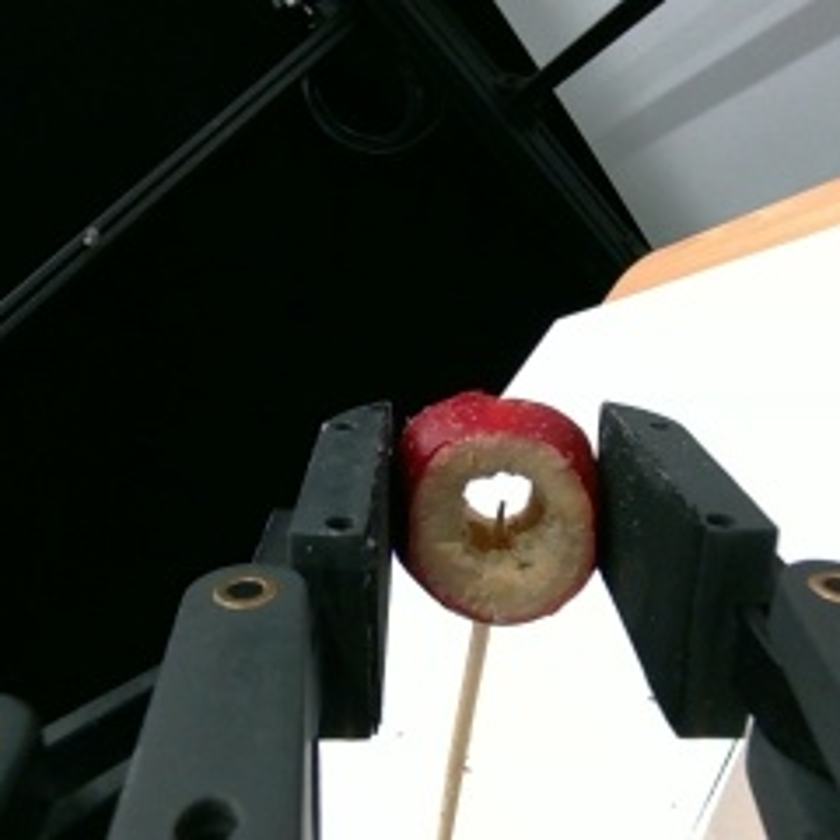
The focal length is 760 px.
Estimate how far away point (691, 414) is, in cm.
36.2
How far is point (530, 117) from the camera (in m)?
1.422
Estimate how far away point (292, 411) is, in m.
1.327
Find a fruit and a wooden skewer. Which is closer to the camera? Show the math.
Fruit: pixel (498, 561), depth ≈ 9.8 cm
Wooden skewer: pixel (470, 684), depth ≈ 32.1 cm
Comparison: 9.8 < 32.1
Closer to the camera: fruit
